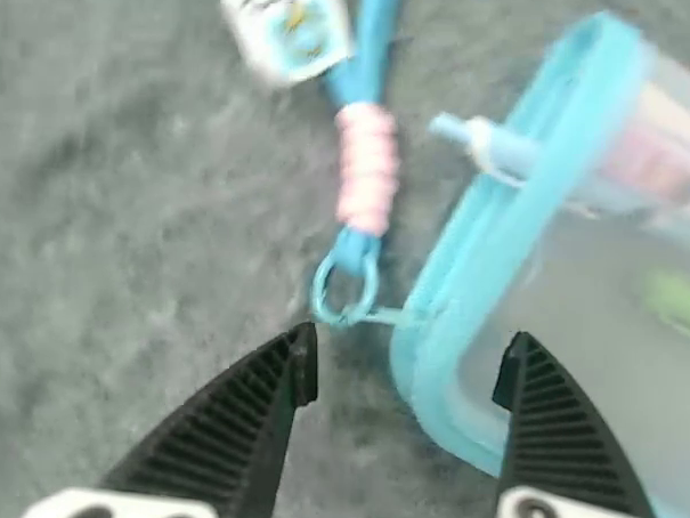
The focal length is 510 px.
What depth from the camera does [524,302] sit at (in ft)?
0.522

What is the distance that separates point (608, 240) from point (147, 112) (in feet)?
0.478

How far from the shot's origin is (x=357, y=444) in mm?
149

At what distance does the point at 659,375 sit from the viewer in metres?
0.165

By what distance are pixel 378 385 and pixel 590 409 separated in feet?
0.214

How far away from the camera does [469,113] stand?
0.527ft

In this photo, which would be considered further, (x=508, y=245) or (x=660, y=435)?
(x=660, y=435)

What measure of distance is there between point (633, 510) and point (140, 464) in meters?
0.077

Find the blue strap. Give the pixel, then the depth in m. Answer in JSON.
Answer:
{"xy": [368, 158], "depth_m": 0.139}

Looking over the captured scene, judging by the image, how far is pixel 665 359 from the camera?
6.51 inches

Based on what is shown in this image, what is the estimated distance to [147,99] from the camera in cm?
14.5

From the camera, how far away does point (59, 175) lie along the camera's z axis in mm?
140

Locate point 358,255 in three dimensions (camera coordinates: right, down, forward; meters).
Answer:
(0.004, -0.001, 0.140)

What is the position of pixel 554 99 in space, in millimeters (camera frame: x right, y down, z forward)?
(63, -48, 153)

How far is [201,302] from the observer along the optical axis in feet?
0.474

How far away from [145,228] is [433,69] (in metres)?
0.098

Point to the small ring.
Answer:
(347, 291)
